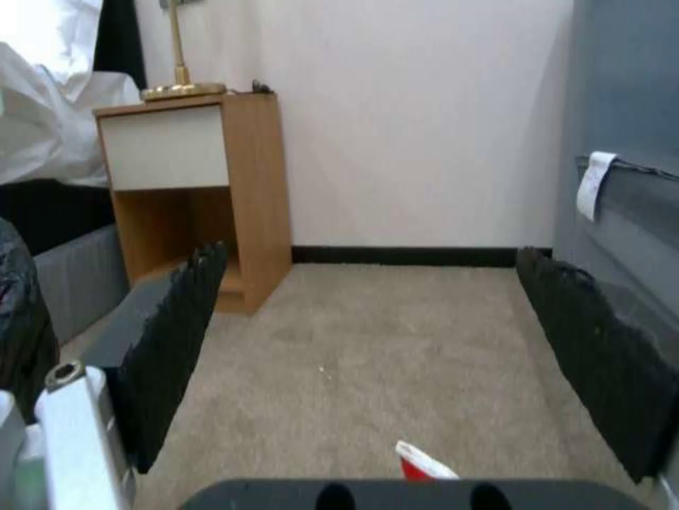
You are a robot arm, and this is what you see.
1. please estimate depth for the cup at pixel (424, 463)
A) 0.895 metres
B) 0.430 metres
B
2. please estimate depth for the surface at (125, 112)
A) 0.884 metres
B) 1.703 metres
A
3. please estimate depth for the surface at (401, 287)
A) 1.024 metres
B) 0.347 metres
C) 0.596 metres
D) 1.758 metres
A
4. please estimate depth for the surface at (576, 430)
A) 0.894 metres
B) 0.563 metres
B
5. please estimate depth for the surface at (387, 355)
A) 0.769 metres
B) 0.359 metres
A
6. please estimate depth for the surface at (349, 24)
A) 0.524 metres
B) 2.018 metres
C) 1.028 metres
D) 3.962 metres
C
